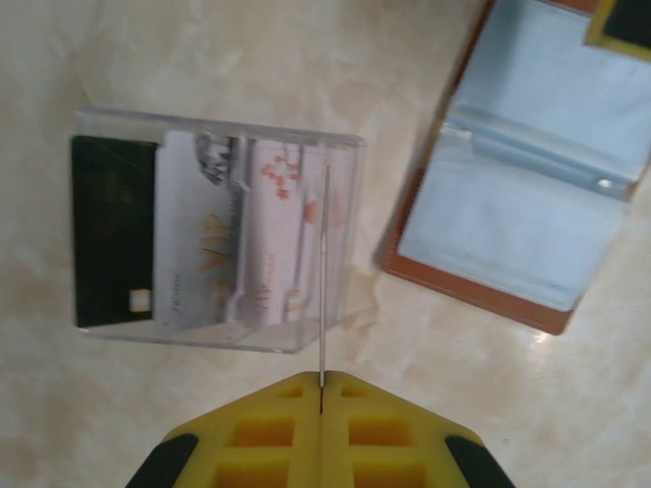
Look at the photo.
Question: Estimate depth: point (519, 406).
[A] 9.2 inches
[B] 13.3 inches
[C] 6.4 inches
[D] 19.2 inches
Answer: A

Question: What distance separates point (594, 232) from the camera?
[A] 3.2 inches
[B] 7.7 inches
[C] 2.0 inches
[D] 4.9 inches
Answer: B

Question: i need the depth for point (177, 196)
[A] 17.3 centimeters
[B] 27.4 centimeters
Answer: A

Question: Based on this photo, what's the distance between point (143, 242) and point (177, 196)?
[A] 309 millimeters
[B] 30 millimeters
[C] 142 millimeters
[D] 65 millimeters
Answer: B

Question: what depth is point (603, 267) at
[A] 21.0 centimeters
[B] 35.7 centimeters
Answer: A

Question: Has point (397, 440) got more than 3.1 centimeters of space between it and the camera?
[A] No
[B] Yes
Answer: B

